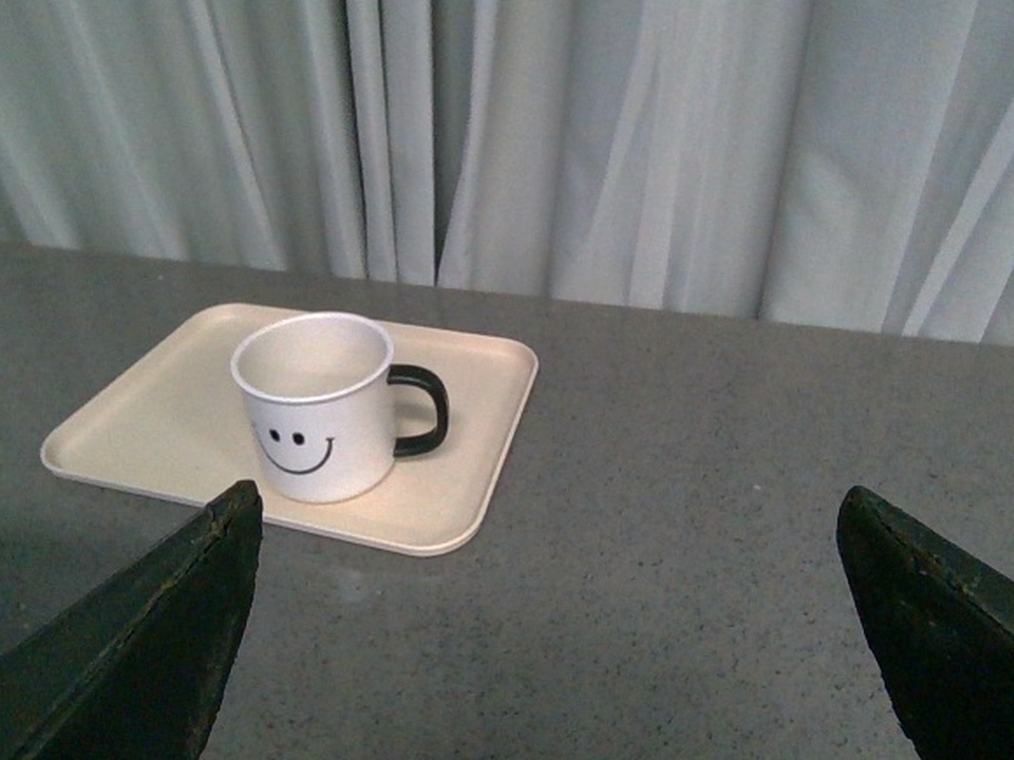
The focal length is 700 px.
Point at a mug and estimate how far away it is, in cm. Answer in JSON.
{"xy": [312, 374], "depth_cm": 46.9}
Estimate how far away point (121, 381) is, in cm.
53.7
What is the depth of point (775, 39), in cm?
51.4
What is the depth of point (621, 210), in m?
0.58
